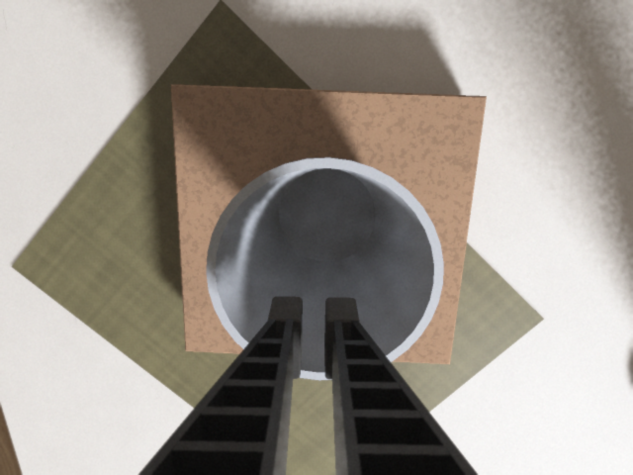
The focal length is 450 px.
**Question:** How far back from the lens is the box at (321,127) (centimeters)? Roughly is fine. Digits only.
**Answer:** 22

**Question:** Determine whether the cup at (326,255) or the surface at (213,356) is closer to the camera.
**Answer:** cup at (326,255)

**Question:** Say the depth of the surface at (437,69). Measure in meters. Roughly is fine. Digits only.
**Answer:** 0.24

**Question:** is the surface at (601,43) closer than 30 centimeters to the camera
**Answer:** Yes.

